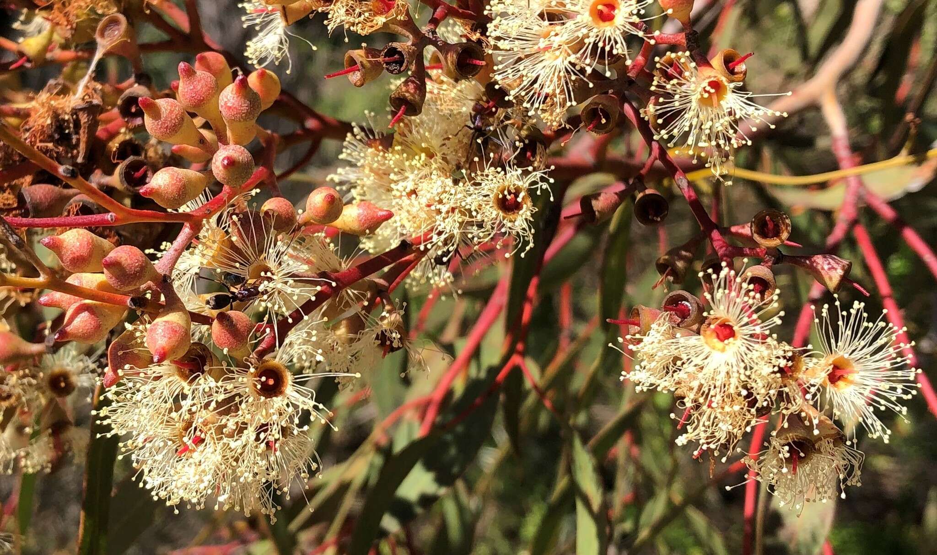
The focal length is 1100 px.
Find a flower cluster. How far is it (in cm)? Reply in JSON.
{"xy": [771, 381], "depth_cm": 13.6}
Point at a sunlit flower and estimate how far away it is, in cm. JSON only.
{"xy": [861, 366], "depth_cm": 15.3}
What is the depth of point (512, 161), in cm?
15.4
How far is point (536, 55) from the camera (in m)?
0.15
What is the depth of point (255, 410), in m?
0.14
